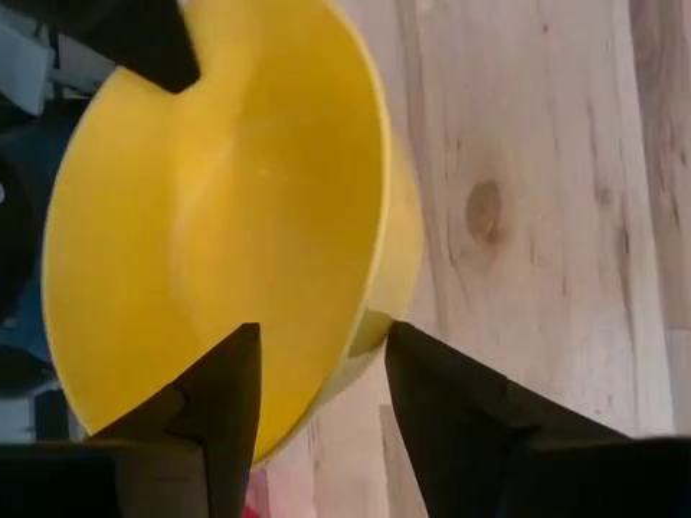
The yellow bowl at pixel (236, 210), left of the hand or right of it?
left
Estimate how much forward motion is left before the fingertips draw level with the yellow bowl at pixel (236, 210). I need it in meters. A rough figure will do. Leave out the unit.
0.06
